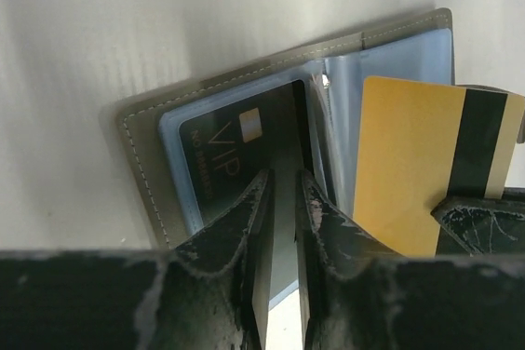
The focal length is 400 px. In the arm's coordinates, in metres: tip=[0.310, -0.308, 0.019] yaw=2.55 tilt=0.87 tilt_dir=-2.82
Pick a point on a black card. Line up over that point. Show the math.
Black card: at (222, 154)
Going straight down, the gripper lands at: (267, 170)
Gap right in the picture ≈ -0.019 m
Gap up in the picture ≈ 0.011 m
Picture right, in the arm's axes = (cos(yaw), sin(yaw)) = (cos(2.55), sin(2.55)) = (-0.830, 0.558)
Picture up, in the arm's axes = (-sin(yaw), cos(yaw)) = (-0.558, -0.830)
Move = gap right × picture right + gap up × picture up = -0.019 × (-0.830, 0.558) + 0.011 × (-0.558, -0.830) = (0.010, -0.020) m
Goal = tip + move = (0.310, -0.308) + (0.010, -0.020) = (0.320, -0.328) m
Length of the move = √(0.010² + (-0.020)²) = 0.022 m
Lined up before moving (within 0.02 m)? 0.022 ≥ 0.02, so no
